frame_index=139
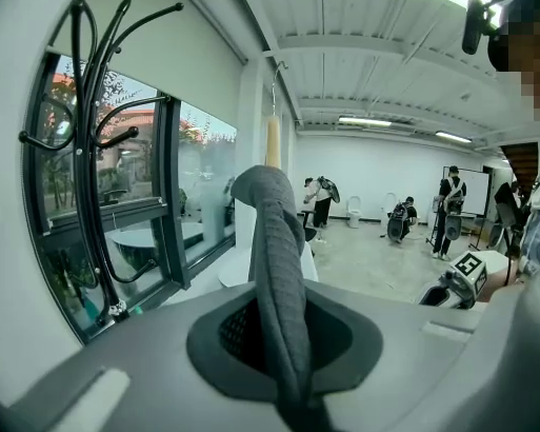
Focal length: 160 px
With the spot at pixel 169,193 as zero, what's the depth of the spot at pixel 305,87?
1.35 m

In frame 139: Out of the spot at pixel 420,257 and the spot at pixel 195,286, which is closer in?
The spot at pixel 195,286

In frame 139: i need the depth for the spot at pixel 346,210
4.07 m

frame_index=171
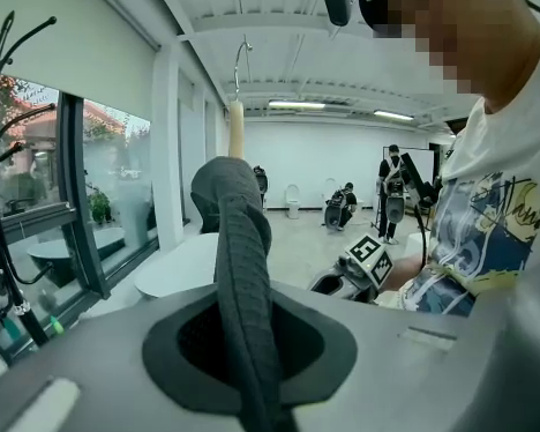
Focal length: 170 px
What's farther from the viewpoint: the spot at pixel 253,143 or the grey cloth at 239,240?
The spot at pixel 253,143

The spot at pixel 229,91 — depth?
2.67 m

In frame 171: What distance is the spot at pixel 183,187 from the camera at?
2.39 m

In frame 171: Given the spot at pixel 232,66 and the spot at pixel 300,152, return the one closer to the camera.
The spot at pixel 232,66

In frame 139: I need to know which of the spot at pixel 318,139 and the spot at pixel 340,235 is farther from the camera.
The spot at pixel 318,139

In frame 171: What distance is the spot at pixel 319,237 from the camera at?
3.20 m

